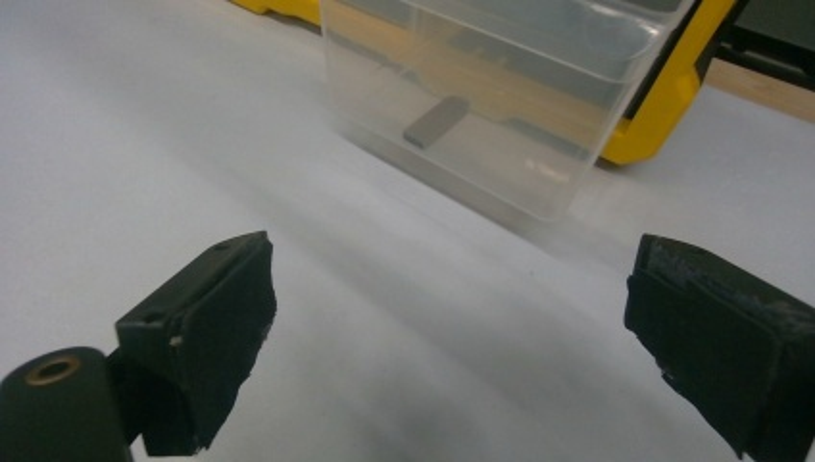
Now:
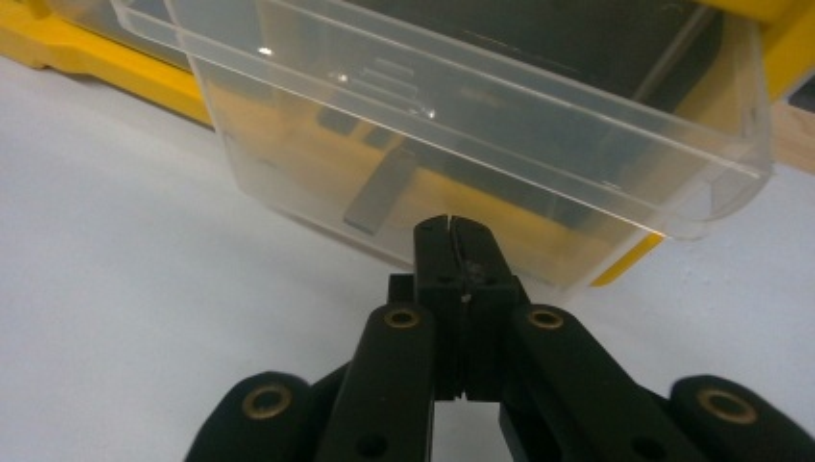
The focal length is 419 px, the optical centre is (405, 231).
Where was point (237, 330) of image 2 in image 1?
[379, 156]
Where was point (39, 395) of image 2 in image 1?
[259, 166]
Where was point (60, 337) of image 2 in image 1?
[270, 142]
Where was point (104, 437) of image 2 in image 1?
[295, 192]
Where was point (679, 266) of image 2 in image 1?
[720, 178]
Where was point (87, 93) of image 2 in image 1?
[288, 28]
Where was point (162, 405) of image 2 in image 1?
[330, 183]
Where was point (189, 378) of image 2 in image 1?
[347, 174]
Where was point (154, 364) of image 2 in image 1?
[326, 164]
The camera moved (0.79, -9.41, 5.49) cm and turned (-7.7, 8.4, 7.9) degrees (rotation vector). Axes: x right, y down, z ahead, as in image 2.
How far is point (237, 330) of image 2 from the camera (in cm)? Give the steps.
Match in image 1: (379, 156)
Lens distortion: small
Without the rotation = (379, 156) rotated by (7.7, -8.4, -7.9) degrees = (300, 103)
Parallax in y = 103 - 330 = -227 px
Pixels from centre = 103 - 231 = -128 px
Depth = (focal length × move down - pixels from centre × move ahead) / parallax = (419 × (-9.41) - (-128) × 5.49) / (-227) = (-3942.79 - (-702.72)) / (-227) = -3240.07 / (-227) = 14.3 cm
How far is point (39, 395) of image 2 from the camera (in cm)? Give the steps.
Match in image 1: (259, 166)
Lens distortion: small
Without the rotation = (259, 166) rotated by (7.7, -8.4, -7.9) degrees = (168, 128)
Parallax in y = 128 - 395 = -267 px
Pixels from centre = 128 - 231 = -103 px
Depth = (focal length × move down - pixels from centre × move ahead) / parallax = (419 × (-9.41) - (-103) × 5.49) / (-267) = (-3942.79 - (-565.47)) / (-267) = -3377.32 / (-267) = 12.6 cm
